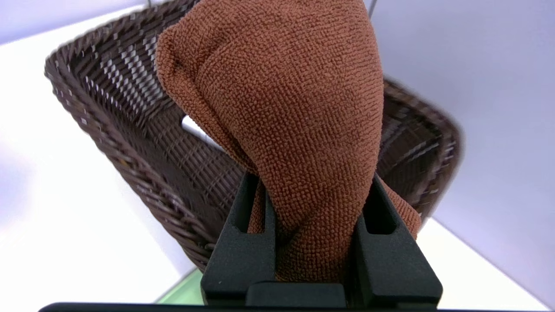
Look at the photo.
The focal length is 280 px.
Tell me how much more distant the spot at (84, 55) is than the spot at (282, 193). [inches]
6.2

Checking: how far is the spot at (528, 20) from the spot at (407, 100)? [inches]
3.2

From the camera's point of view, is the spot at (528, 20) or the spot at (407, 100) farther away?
spot at (407, 100)

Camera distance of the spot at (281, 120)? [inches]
2.9

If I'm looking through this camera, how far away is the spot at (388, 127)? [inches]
9.7

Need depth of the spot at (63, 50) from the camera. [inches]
9.0

